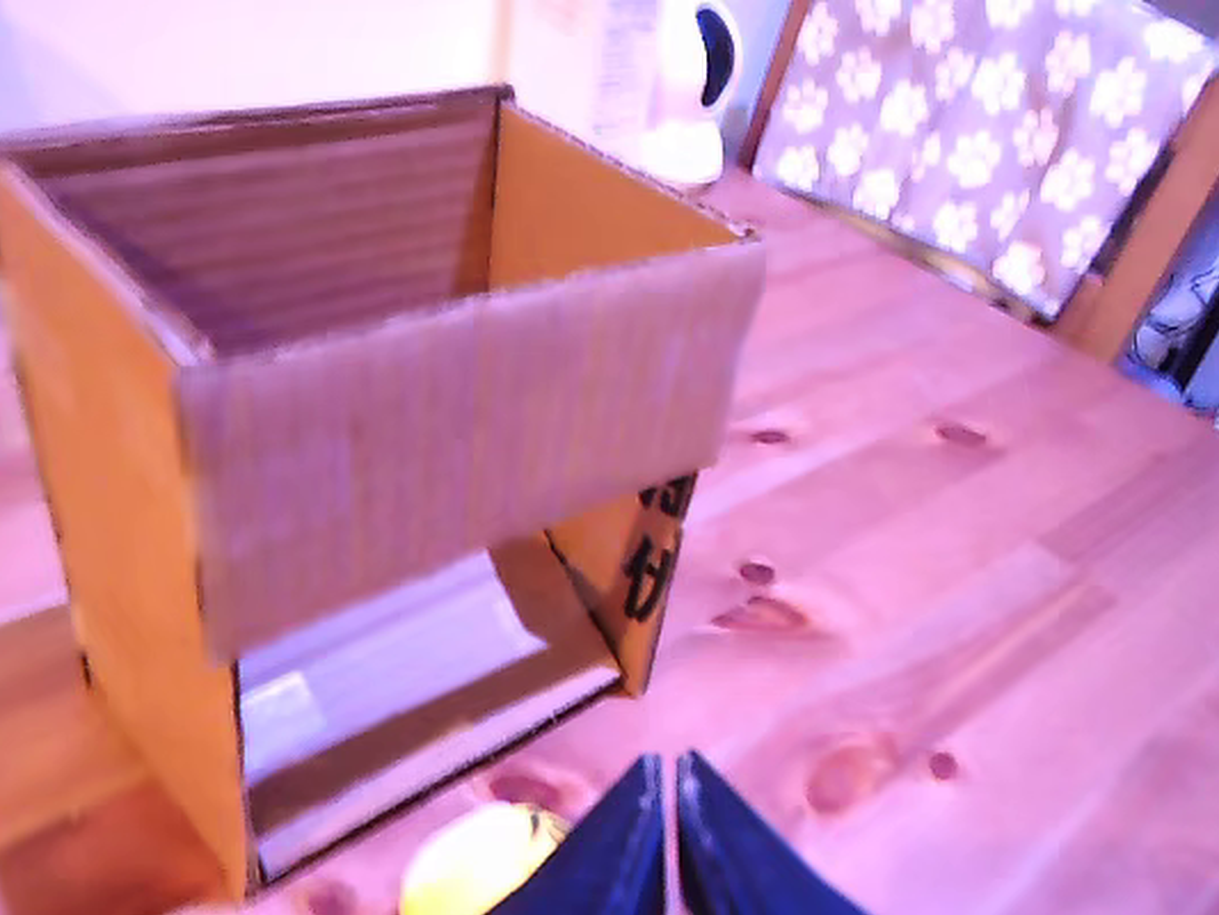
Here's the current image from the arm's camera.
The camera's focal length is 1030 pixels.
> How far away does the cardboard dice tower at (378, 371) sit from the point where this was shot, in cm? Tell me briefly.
In camera coordinates, the cardboard dice tower at (378, 371) has a depth of 20.0 cm.
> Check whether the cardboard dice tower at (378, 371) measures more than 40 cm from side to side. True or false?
False.
